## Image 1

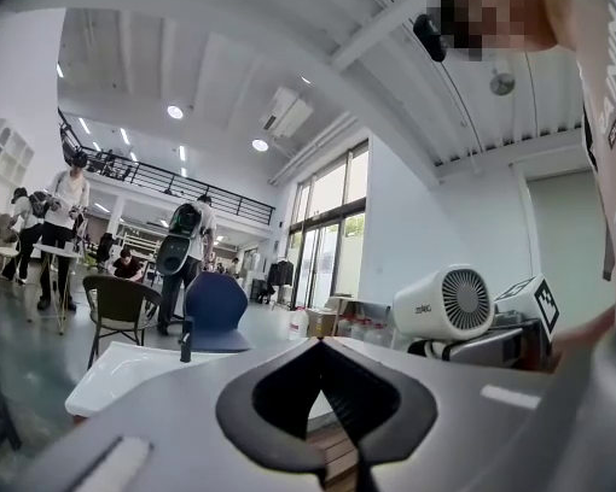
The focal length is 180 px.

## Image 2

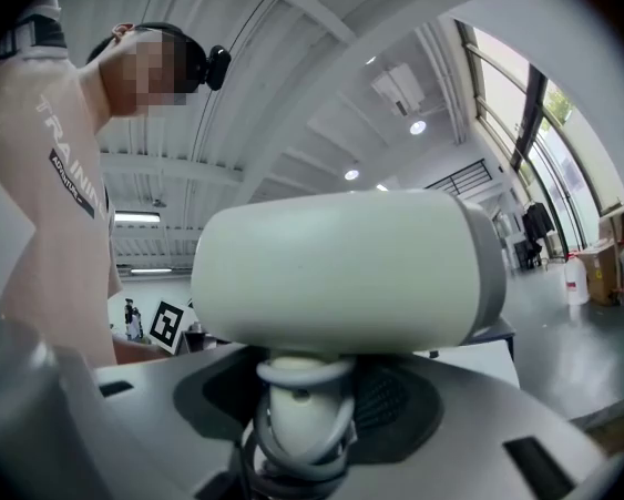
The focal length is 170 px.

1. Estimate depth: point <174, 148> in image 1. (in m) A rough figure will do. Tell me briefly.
Estimated at 5.1 meters.
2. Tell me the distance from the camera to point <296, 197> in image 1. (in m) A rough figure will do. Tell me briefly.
About 6.0 meters.
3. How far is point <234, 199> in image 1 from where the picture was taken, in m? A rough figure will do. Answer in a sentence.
Point <234, 199> in image 1 sits about 5.8 meters away.
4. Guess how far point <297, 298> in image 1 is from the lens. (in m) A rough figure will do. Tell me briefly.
Roughly 4.9 meters.
